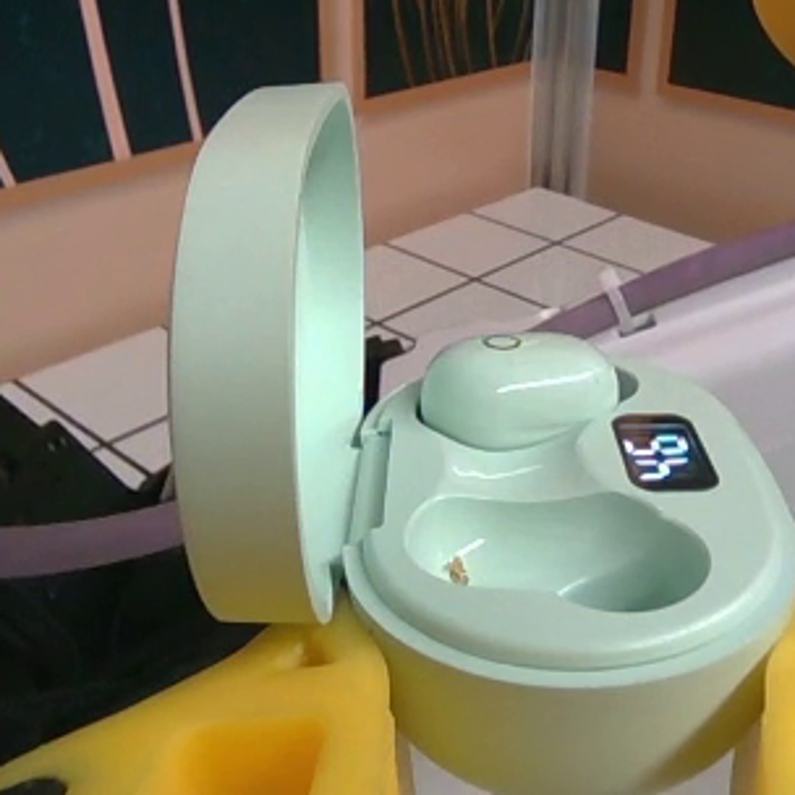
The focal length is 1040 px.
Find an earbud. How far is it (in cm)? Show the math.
Pixel: (495, 393)
Edges: (422, 393), (618, 393)
Size in the image = 618 − 422 = 196 px
Physical size ≈ 2.1 cm
Distance from the camera = focal length × physical size / size in the image = 1040 × 2.1 / 196 = 11.1 cm
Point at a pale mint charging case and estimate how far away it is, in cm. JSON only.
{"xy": [555, 529], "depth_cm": 9.6}
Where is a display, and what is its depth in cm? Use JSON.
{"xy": [665, 456], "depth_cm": 10.2}
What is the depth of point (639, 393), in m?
0.116
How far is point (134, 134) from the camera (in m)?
0.638
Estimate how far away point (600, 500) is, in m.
0.096
